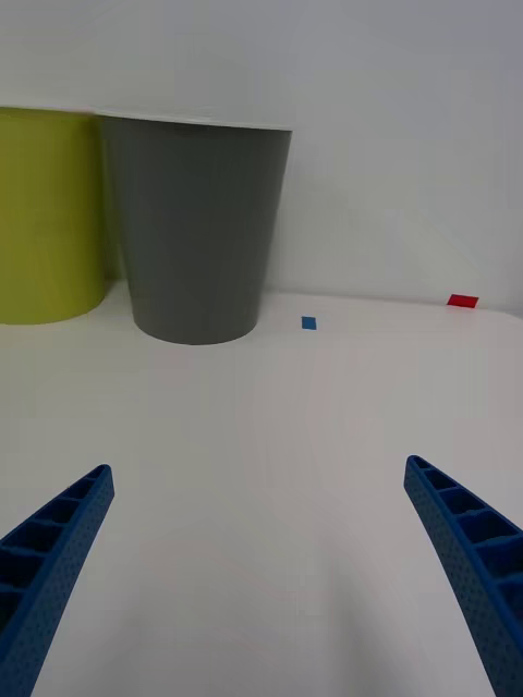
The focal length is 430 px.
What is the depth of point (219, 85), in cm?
52.7
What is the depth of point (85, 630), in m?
0.217
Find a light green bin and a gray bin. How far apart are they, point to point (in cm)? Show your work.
Light green bin: at (49, 218), depth ≈ 45.5 cm
Gray bin: at (202, 234), depth ≈ 42.5 cm
Gap in the image plane ≈ 17.0 cm
Depth gap = 45.5 − 42.5 = 3.0 cm
Total distance = √(gap in the image plane² + depth gap²) = √(17.0² + 3.0²) = 17.3 cm
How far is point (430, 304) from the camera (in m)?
0.676
